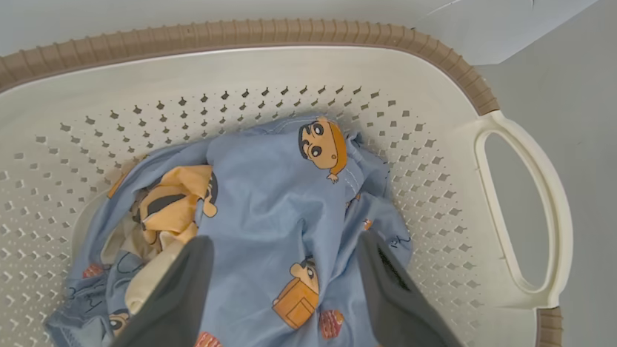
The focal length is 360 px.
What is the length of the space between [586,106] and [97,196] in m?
0.538

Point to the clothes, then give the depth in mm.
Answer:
[267, 217], 212 mm

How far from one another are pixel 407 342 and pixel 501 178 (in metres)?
0.366

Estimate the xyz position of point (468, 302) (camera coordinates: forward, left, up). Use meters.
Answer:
(0.239, -0.104, -0.085)

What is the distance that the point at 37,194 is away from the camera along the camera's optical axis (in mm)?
187

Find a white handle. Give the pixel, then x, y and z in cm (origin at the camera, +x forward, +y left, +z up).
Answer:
(527,211), at (39.1, -23.2, -4.1)

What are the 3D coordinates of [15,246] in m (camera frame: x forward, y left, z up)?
(0.176, 0.150, -0.038)

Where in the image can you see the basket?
(192, 37)

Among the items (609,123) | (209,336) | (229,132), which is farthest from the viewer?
(609,123)

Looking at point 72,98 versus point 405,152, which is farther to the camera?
point 405,152

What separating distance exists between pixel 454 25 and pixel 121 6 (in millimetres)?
242

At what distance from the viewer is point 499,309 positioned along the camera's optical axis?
218 mm

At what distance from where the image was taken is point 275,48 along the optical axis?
0.181 m

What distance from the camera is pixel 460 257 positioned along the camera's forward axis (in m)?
0.246

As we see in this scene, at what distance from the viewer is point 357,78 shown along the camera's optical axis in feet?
0.737

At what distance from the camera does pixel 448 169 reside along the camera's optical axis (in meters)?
0.244

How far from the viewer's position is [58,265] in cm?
21.7

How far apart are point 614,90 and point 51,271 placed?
0.639 meters

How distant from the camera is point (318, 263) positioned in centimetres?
21.3

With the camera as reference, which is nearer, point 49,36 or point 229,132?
point 49,36
